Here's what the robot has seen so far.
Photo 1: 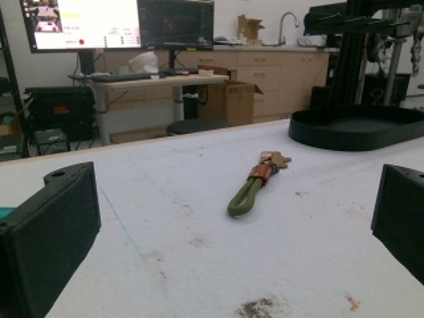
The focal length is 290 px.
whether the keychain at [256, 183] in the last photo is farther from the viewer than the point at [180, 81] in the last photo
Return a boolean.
false
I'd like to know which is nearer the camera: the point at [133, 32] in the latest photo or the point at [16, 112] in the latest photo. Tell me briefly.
Pretty sure it's the point at [133, 32] in the latest photo.
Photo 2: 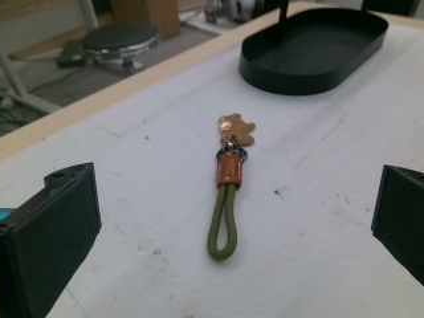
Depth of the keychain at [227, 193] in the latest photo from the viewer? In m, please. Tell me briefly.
The keychain at [227, 193] in the latest photo sits about 0.24 m away.
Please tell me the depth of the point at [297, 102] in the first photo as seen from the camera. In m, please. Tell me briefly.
Its depth is about 3.31 m.
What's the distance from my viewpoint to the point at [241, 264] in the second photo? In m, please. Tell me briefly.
0.21 m.
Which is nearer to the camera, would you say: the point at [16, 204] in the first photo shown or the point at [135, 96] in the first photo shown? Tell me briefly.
The nearer one is the point at [16, 204] in the first photo shown.
